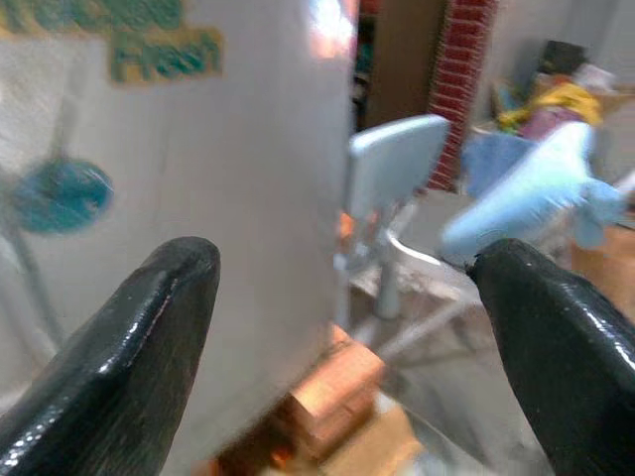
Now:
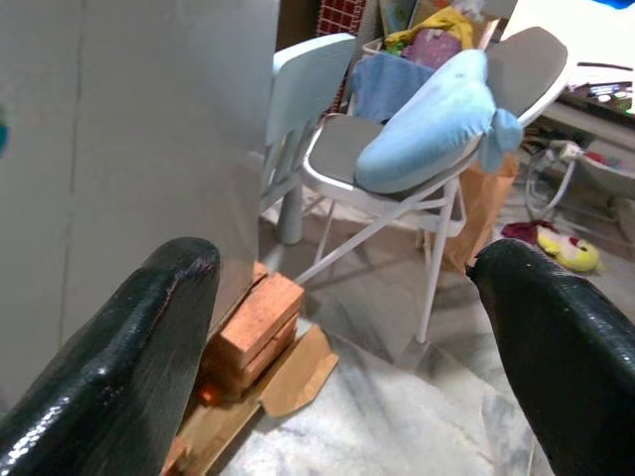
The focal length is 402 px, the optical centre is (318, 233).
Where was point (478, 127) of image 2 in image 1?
[566, 199]
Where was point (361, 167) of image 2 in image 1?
[443, 239]
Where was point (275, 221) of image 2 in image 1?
[375, 295]
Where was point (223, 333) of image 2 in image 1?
[296, 395]
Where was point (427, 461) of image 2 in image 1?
out of view
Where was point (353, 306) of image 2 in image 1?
[446, 392]
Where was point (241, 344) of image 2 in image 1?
[312, 409]
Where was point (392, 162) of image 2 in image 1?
[474, 235]
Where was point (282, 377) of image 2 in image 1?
[354, 454]
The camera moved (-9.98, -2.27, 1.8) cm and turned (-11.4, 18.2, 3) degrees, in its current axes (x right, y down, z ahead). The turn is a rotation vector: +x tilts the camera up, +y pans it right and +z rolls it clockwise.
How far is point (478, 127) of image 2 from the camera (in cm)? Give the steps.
In image 1: (566, 199)
Lens distortion: small
Corrected for the turn = (566, 199) rotated by (11.4, -18.2, -3) degrees = (416, 116)
Disparity in x = 416 − 478 = -62 px
Pixels from centre = 416 − 318 = 98 px
Depth = (focal length × move right − pixels from centre × move ahead) ÷ disparity = (402 × (-9.98) − 98 × 1.8) ÷ (-62) = (-4011.96 − 176.4) ÷ (-62) = -4188.36 ÷ (-62) = 67.6 cm
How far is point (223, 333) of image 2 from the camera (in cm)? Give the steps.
In image 1: (296, 395)
Lens distortion: small
Corrected for the turn = (296, 395) rotated by (11.4, -18.2, -3) degrees = (173, 319)
Disparity in x = 173 − 223 = -50 px
Pixels from centre = 173 − 318 = -145 px
Depth = (focal length × move right − pixels from centre × move ahead) ÷ disparity = (402 × (-9.98) − (-145) × 1.8) ÷ (-50) = (-4011.96 − (-261)) ÷ (-50) = -3750.96 ÷ (-50) = 75.0 cm
